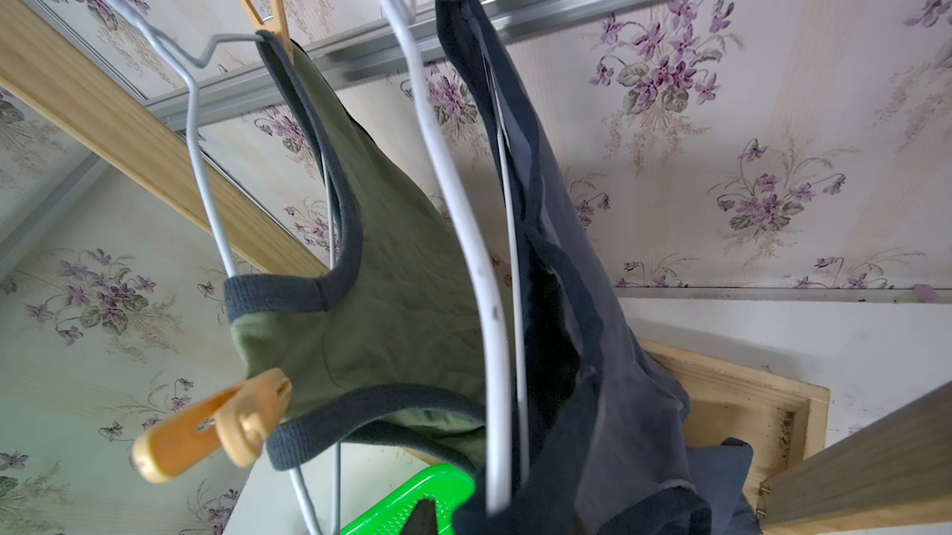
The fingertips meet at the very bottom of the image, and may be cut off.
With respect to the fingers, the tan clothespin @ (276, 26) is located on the left.
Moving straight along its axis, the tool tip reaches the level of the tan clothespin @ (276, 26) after 28.5 centimetres.
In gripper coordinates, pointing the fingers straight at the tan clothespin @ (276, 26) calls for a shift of 17.0 centimetres to the left and 14.3 centimetres up.
